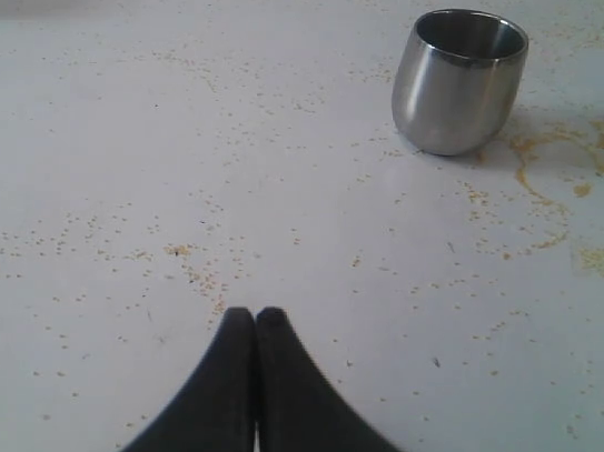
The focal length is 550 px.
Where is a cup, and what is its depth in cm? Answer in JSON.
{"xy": [458, 81], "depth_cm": 32.5}
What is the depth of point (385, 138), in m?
0.384
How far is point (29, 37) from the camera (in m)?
0.507
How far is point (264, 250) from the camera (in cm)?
30.2
